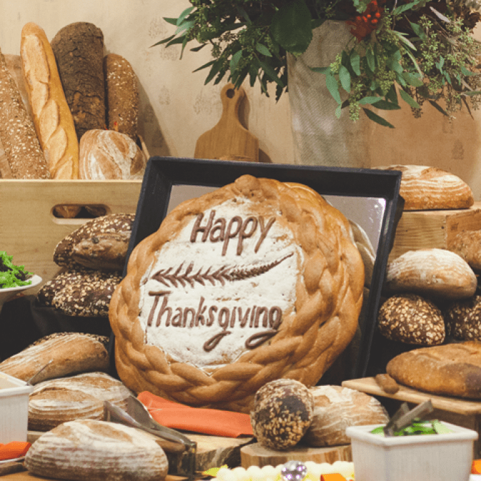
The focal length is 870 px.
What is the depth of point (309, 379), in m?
1.33
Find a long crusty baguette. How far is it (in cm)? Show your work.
Position in the image: (49, 103)
Opposite edges: (29, 23), (67, 178)
Size in the image = sqrt((67 - 29)^2 + (178 - 23)^2) = 160 px
Actual size ≈ 38.1 cm
Distance from the camera = focal length * actual size / size in the image = 870 * 38.1 / 160 = 207.2 cm
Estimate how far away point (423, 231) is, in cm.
156.2
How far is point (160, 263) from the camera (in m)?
1.45
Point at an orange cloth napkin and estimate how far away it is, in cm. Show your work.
Position in the image: (196, 417)
Opposite edges: (138, 398), (252, 432)
Size in the image = sqrt((252 - 138)^2 + (432 - 398)^2) = 119 px
Actual size ≈ 17.5 cm
Distance from the camera = focal length * actual size / size in the image = 870 * 17.5 / 119 = 127.9 cm
